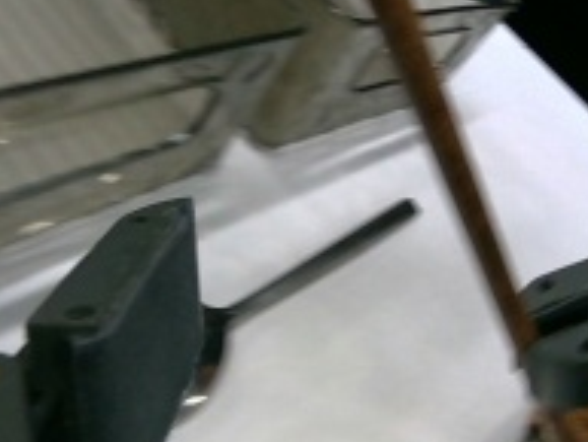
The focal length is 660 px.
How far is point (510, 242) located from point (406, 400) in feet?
0.418

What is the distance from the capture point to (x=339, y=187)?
0.304 meters

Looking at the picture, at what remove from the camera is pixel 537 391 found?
13.8 centimetres

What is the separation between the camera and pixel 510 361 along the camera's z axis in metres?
0.286

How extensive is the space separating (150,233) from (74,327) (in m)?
0.023

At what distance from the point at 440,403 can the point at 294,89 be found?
137mm

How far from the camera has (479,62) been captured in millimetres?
449

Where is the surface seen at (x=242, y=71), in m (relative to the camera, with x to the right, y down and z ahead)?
(-0.017, -0.049, 0.217)

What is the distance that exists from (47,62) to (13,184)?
93 mm

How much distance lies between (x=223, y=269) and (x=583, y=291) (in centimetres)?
13.9

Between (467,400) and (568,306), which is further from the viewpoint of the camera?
(467,400)

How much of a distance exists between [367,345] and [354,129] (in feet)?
0.407

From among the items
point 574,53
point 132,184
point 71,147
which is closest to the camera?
point 71,147

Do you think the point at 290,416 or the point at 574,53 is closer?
the point at 290,416

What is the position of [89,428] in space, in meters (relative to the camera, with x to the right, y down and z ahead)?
(-0.022, 0.022, 0.073)

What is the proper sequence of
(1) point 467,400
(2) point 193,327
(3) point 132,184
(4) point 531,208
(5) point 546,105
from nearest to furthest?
(2) point 193,327
(3) point 132,184
(1) point 467,400
(4) point 531,208
(5) point 546,105

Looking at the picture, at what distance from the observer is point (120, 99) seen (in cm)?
18.3

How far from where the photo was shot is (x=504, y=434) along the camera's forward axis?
0.260 metres

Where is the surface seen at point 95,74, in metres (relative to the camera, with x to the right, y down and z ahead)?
(-0.049, -0.036, 0.167)

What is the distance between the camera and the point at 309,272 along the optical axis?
0.263 m

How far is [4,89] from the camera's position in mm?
151

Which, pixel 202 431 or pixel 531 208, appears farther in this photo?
pixel 531 208

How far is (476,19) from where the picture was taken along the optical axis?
12.69 inches
